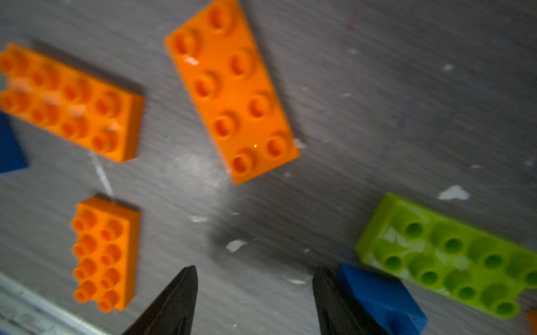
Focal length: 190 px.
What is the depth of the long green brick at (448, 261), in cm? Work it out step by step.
True span ≈ 3.1 cm
Edge pixels: (436, 292), (464, 223)
Span in the image = √((464 − 436)² + (292 − 223)²) = 74 px
Distance = focal length × true span ÷ span in the image = 190 × 3.1 ÷ 74 = 8.0 cm
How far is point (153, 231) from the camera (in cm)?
11.0
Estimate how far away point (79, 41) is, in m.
0.089
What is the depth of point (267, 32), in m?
0.076
